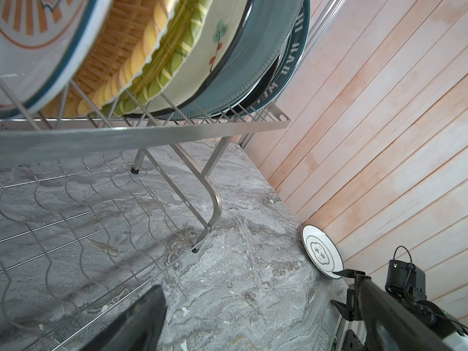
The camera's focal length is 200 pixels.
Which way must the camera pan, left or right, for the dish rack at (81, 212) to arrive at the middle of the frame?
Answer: Left
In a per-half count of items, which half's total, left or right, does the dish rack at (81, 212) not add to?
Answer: Right
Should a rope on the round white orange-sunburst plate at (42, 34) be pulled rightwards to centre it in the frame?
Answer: Yes
